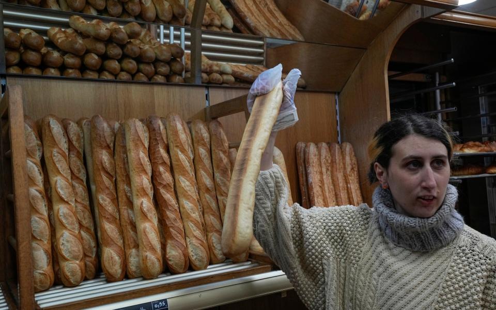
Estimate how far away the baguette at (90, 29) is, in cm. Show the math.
Endpoints: (68, 20), (111, 33)
True size ≈ 17.9 cm
Apparent size = sqrt((111 - 68)^2 + (33 - 20)^2) = 45 px
Focal length ≈ 460 px
Distance = focal length * true size / apparent size = 460 * 17.9 / 45 = 183.0 cm
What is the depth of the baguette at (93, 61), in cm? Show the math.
Endpoints: (82, 61), (102, 61)
True size ≈ 8.1 cm
Apparent size = 102 - 82 = 20 px
Distance = focal length * true size / apparent size = 460 * 8.1 / 20 = 186.3 cm
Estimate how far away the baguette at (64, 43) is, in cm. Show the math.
Endpoints: (47, 30), (86, 50)
True size ≈ 17.7 cm
Apparent size = sqrt((86 - 47)^2 + (50 - 30)^2) = 44 px
Distance = focal length * true size / apparent size = 460 * 17.7 / 44 = 185.0 cm
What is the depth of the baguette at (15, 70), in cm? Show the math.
Endpoints: (6, 69), (22, 71)
True size ≈ 6.4 cm
Apparent size = sqrt((22 - 6)^2 + (71 - 69)^2) = 16 px
Distance = focal length * true size / apparent size = 460 * 6.4 / 16 = 184.0 cm
